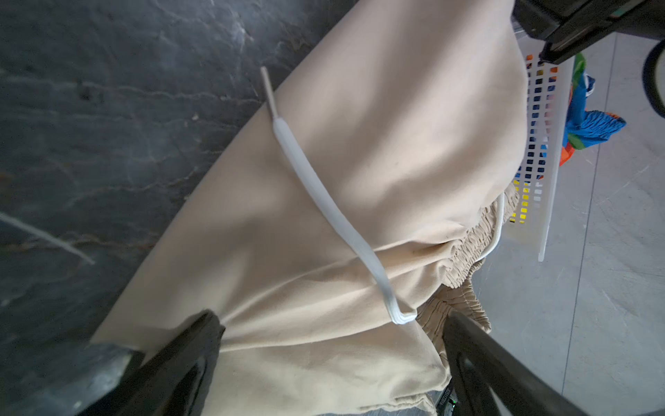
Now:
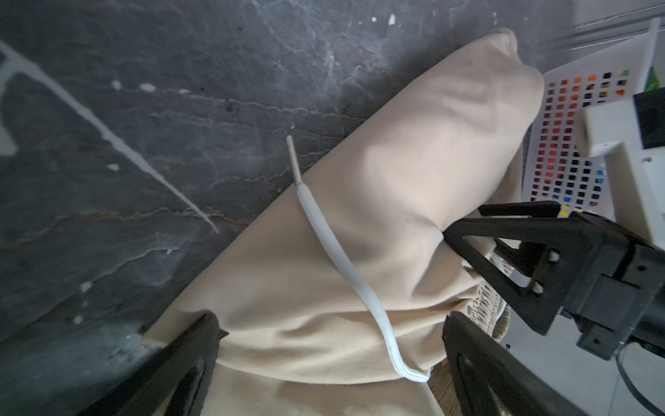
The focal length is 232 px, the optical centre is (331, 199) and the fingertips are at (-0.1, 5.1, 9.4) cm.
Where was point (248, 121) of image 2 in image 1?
[122, 112]
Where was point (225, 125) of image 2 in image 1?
[82, 119]
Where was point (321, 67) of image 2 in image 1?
[228, 42]
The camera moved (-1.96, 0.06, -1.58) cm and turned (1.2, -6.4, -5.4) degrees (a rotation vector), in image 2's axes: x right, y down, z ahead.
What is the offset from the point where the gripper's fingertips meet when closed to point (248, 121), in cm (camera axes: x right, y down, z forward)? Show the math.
Same point in image 1: (122, 112)
Lens distortion: small
Without the rotation = (122, 112) rotated by (-1.2, 6.4, 5.4) degrees = (174, 108)
Parallax in x = 174 - 248 = -74 px
Pixels from centre = 174 - 331 = -157 px
Depth = (focal length · move right - pixels from centre · move ahead) / parallax = (232 · (-1.96) - (-157) · (-1.58)) / (-74) = (-454.72 - 248.06) / (-74) = -702.78 / (-74) = 9.5 cm
Right of the camera ≈ -3.4 cm
Down from the camera ≈ -3.0 cm
From the fingertips = (right, down, depth) - fingertips = (-3.4, -3.0, 9.5) - (-0.1, 5.1, 9.4) = (-3.3, -8.1, 0.1) cm
Would closing now pinch that exact spot? no
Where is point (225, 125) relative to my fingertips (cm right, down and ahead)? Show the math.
Same point in image 1: (82, 119)
Lens distortion: small
Without the rotation = (82, 119) rotated by (-1.2, 6.4, 5.4) degrees = (141, 113)
Parallax in x = 141 - 225 = -84 px
Pixels from centre = 141 - 331 = -190 px
Depth = (focal length · move right - pixels from centre · move ahead) / parallax = (232 · (-1.96) - (-190) · (-1.58)) / (-84) = (-454.72 - 300.2) / (-84) = -754.92 / (-84) = 9.0 cm
Right of the camera ≈ -4.1 cm
Down from the camera ≈ -2.7 cm
From the fingertips = (right, down, depth) - fingertips = (-4.1, -2.7, 9.0) - (-0.1, 5.1, 9.4) = (-4.0, -7.8, -0.4) cm
Would closing now pinch that exact spot? no
